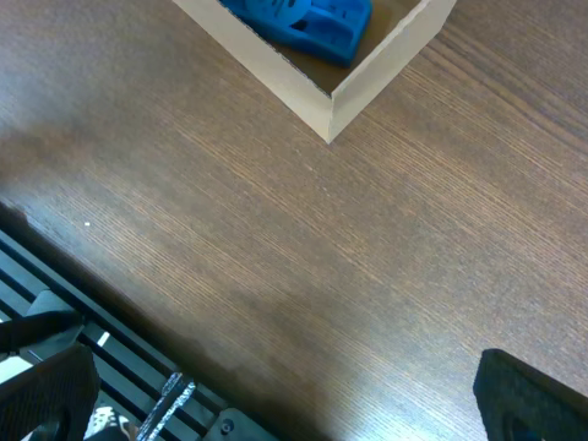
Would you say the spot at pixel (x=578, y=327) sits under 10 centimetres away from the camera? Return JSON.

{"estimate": false}

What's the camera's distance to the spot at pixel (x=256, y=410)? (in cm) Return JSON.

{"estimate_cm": 32.3}

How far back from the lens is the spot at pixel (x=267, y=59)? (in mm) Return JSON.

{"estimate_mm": 270}

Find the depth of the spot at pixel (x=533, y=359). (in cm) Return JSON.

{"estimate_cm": 31.1}

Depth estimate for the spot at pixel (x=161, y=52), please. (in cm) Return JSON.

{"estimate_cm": 34.9}

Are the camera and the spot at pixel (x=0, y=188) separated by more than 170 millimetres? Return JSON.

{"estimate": true}

